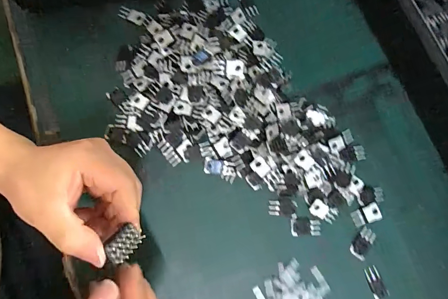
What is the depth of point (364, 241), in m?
0.34
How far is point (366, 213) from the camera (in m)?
0.34
